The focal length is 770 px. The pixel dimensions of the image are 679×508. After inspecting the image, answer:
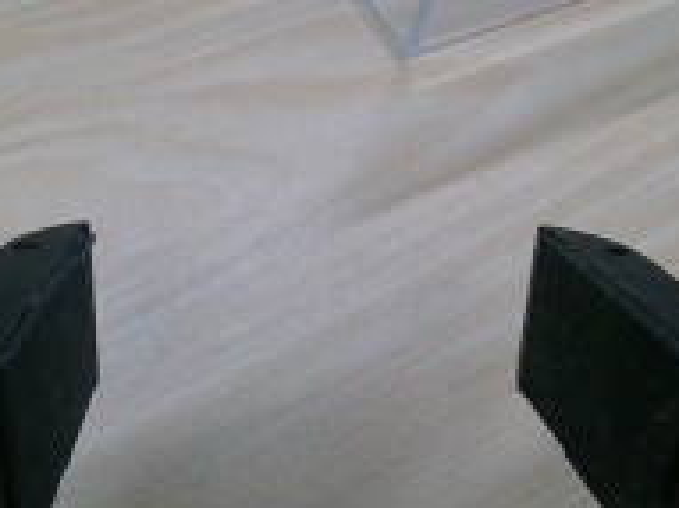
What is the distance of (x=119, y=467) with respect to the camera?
4.82 inches

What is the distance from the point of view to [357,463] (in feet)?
0.426

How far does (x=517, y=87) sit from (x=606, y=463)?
0.360 feet

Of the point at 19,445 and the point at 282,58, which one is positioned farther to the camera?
the point at 282,58

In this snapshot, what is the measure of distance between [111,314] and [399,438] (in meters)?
0.055

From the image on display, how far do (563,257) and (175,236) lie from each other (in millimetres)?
77

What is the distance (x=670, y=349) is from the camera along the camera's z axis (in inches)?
2.99

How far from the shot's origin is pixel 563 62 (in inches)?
7.27

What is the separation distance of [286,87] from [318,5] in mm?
26

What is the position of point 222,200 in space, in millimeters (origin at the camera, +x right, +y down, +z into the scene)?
(-23, -10, 151)

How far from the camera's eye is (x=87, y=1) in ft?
0.562

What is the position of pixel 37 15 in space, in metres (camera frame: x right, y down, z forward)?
(-0.067, -0.053, 0.167)

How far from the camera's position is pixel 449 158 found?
165 millimetres

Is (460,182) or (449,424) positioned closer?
(449,424)

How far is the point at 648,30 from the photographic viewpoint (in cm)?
19.4

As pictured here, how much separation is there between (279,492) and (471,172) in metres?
0.078

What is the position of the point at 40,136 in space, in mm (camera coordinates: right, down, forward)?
(-60, -24, 151)

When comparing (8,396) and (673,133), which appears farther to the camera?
(673,133)

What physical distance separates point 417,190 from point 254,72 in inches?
1.74

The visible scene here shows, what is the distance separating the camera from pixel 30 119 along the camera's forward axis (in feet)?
0.502

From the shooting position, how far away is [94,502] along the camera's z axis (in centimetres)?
11.9

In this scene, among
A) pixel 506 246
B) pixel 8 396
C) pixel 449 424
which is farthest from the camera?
pixel 506 246

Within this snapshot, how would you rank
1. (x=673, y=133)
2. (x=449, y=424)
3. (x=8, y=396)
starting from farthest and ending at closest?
(x=673, y=133)
(x=449, y=424)
(x=8, y=396)
